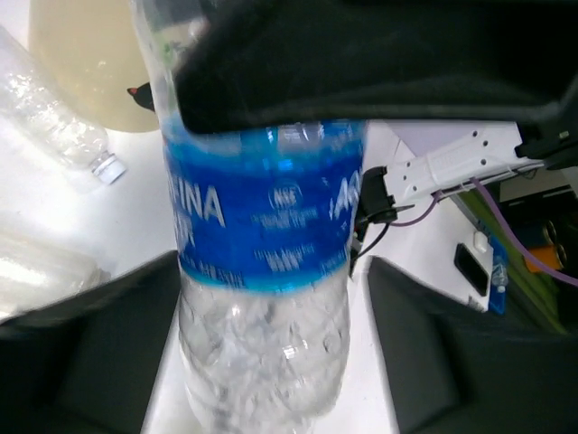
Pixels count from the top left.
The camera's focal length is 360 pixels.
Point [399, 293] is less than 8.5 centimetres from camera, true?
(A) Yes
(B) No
B
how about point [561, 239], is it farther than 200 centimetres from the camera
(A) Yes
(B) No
A
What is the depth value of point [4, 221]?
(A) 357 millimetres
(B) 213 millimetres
A
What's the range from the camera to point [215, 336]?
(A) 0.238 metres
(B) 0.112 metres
B
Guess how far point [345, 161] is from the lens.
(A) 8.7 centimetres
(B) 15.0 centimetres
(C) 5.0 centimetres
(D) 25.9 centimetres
A
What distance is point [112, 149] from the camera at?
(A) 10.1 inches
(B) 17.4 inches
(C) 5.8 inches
B
